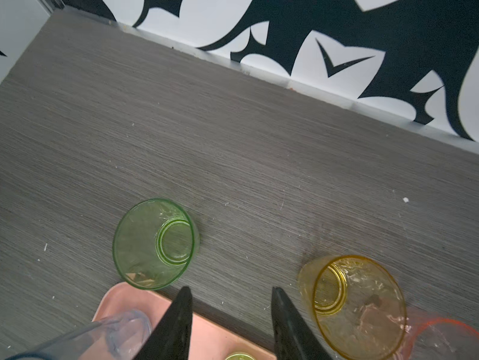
Question: How far does the salmon-pink tray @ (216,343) sit to either side of the jaws? Round it. Tell me briefly.
Answer: About 2 cm to the left.

Question: How far does the hand have to reach forward to get level with the salmon-pink tray? Round it. Tell me briefly.
Answer: 8 cm from the fingertips.

